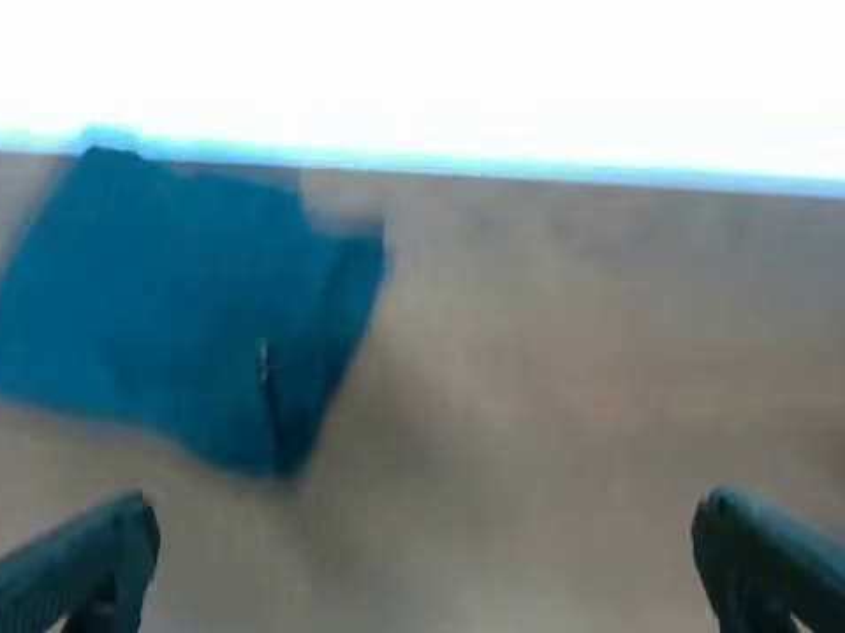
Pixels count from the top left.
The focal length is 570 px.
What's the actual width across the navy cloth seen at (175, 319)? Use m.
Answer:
0.272 m
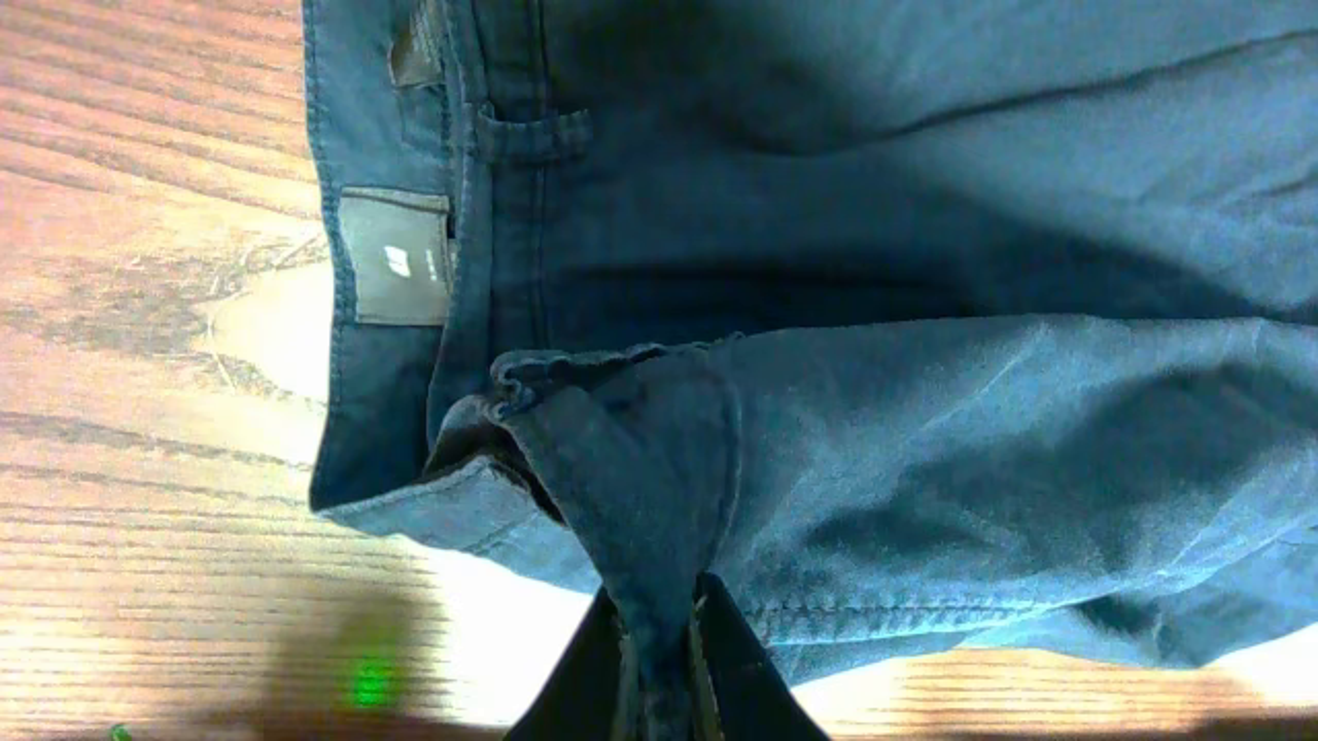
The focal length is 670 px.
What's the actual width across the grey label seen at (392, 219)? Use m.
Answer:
0.029 m
